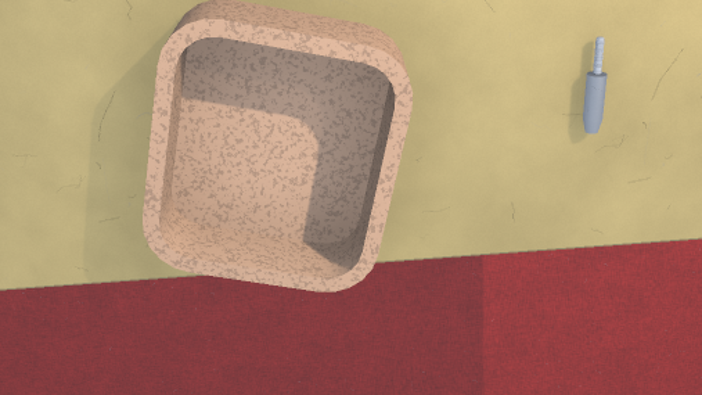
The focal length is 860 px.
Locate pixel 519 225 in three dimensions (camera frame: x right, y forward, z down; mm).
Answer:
(90, 456, 15)

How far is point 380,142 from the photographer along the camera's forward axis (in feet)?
1.37

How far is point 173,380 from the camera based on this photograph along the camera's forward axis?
1606mm

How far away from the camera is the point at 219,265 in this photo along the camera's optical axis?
0.42 meters

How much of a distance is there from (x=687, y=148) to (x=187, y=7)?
0.851 ft

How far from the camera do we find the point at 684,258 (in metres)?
1.52

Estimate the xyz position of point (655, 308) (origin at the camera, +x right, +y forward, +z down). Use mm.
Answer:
(556, 1565, 202)

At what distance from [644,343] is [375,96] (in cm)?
133.2

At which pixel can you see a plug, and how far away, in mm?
(594,92), 415 mm

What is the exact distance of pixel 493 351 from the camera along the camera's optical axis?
1.60 metres

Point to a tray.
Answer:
(274, 146)

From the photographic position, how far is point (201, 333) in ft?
5.13

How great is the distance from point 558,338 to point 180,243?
127.9 centimetres

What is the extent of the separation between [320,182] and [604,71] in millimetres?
151

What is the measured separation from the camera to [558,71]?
420 mm

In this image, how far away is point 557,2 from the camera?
15.97 inches
